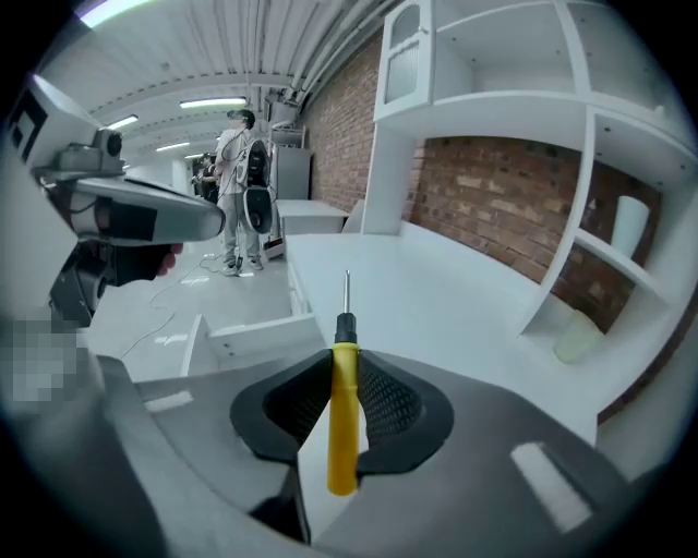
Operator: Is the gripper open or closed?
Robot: Closed around a screwdriver.
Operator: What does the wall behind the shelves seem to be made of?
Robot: The wall seems to be made of brick.
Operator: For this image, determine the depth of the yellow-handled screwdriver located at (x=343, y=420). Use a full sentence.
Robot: The camera's distance to the yellow-handled screwdriver located at (x=343, y=420) comes out to 91 millimeters.
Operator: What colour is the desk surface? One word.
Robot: White
